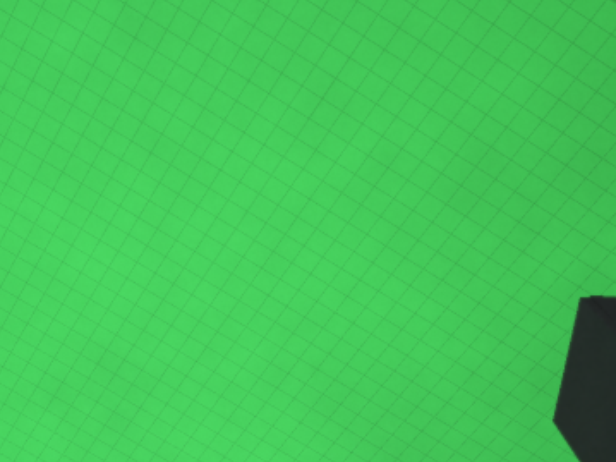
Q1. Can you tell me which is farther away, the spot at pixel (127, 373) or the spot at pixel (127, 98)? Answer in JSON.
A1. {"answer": "spot at pixel (127, 373)"}

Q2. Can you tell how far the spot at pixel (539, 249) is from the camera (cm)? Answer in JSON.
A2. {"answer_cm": 29.5}

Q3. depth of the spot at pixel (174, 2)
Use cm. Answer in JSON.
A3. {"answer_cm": 26.2}

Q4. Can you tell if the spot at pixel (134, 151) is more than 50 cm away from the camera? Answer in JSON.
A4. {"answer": false}

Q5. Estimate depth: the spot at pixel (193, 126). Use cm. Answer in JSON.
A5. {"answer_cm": 27.8}

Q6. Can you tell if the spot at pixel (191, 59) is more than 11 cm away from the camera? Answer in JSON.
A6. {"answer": true}

